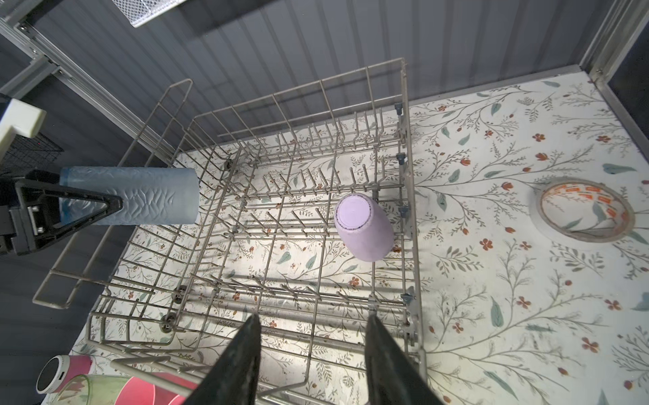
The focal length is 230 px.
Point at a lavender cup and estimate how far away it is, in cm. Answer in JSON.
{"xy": [363, 226], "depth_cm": 27.2}
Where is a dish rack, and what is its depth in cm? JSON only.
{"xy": [215, 270], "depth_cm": 51.6}
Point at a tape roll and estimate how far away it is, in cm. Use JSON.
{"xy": [582, 215], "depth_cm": 31.8}
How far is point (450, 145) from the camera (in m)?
0.450
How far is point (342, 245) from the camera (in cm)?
43.2
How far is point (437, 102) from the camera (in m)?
0.516
